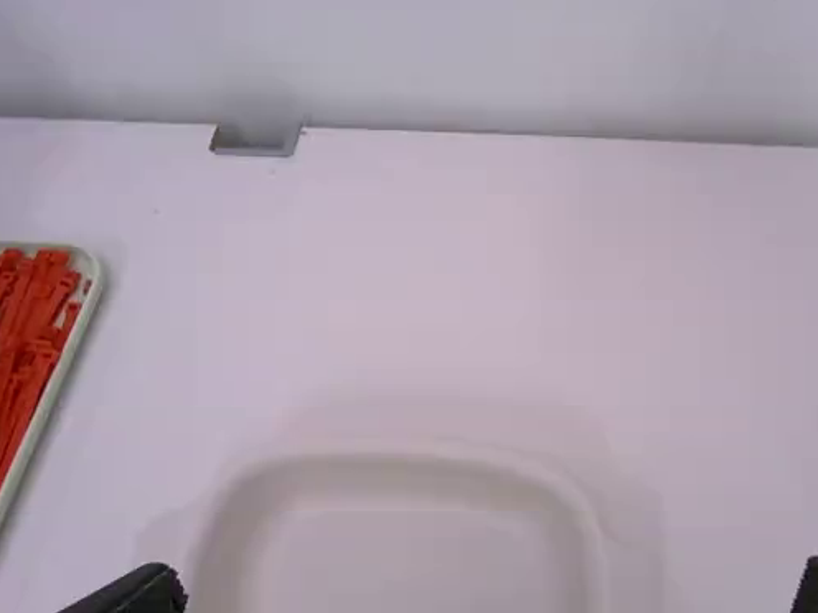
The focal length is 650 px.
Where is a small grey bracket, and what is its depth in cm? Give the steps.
Pixel: (231, 139)
Edges: (210, 142), (297, 140)
Apparent size = sqrt((297 - 210)^2 + (142 - 140)^2) = 87 px
Actual size: about 6.7 cm
Depth = focal length * actual size / apparent size = 650 * 6.7 / 87 = 50.1 cm
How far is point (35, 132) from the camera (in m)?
0.489
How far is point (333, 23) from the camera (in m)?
0.431
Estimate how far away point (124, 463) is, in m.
0.359
